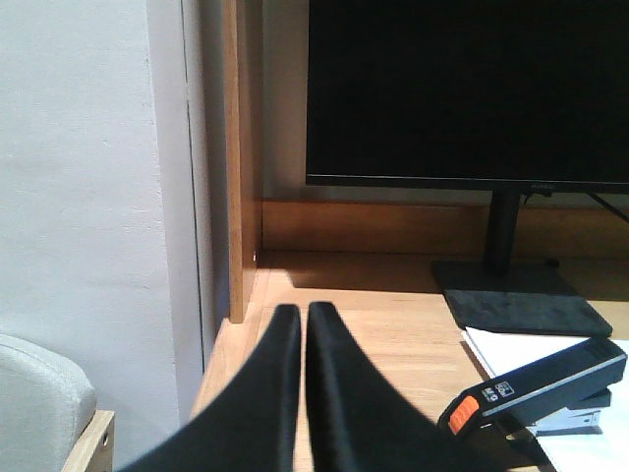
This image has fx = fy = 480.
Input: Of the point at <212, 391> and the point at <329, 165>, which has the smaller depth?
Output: The point at <212, 391>.
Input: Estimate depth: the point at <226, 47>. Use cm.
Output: Approx. 45.7cm.
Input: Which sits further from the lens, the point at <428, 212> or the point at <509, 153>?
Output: The point at <428, 212>.
